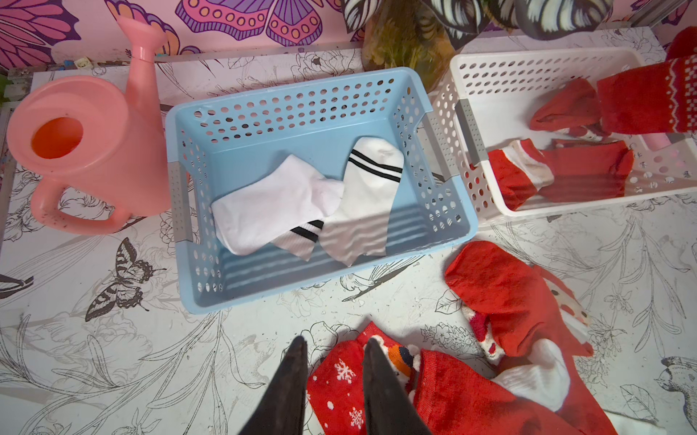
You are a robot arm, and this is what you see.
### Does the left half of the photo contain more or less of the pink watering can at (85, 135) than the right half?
more

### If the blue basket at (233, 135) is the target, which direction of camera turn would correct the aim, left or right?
left

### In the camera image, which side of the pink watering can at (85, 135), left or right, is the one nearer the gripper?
right

